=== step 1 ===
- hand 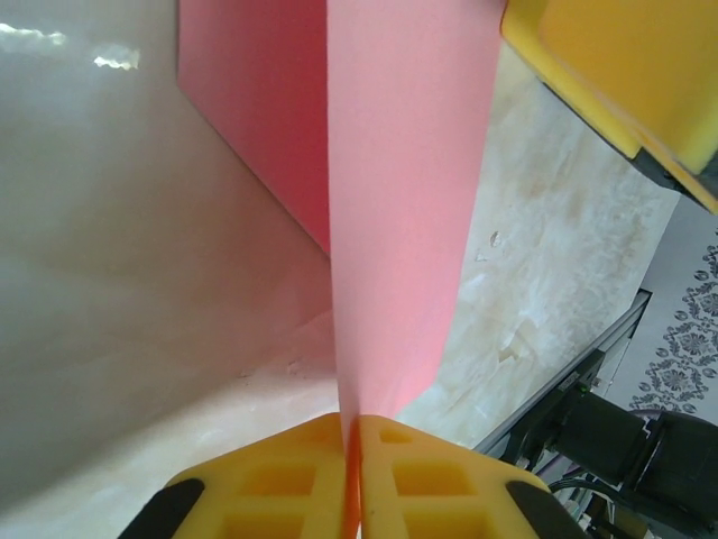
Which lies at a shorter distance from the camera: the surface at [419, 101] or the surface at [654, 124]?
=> The surface at [654, 124], by the look of it.
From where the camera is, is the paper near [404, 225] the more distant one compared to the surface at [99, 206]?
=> Yes
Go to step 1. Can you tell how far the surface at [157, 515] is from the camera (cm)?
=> It's 5.5 centimeters away.
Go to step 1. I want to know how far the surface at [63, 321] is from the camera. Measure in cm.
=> It's 7.1 centimeters away.
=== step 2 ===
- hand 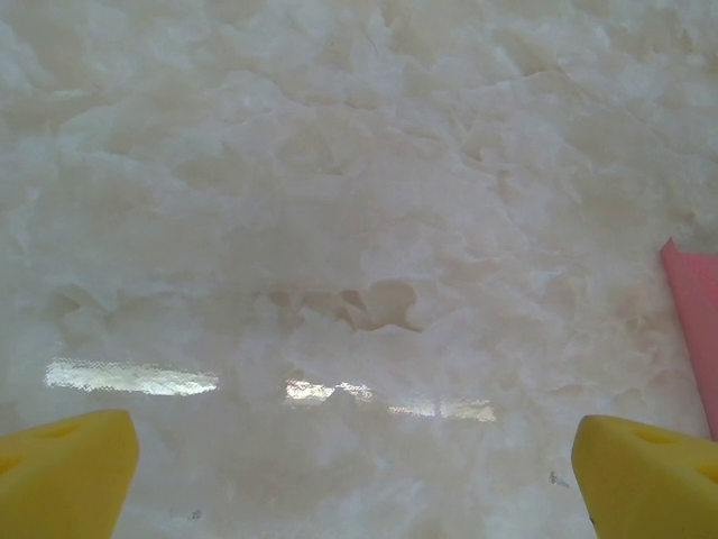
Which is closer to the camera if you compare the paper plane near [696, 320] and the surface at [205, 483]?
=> The surface at [205, 483] sits closer.
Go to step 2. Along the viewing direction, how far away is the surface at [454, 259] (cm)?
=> Estimated at 24.3 centimeters.
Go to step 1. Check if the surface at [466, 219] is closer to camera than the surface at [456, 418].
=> Yes
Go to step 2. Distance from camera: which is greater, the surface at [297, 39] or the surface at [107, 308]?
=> I'd go with the surface at [297, 39].
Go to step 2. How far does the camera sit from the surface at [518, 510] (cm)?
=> Roughly 22.0 centimeters from the viewpoint.
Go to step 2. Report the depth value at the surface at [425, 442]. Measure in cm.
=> I'd estimate 21.8 centimeters.
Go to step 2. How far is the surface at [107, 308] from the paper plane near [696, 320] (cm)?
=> About 31.8 centimeters apart.
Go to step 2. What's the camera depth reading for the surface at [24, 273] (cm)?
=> The camera is 19.7 centimeters from the surface at [24, 273].
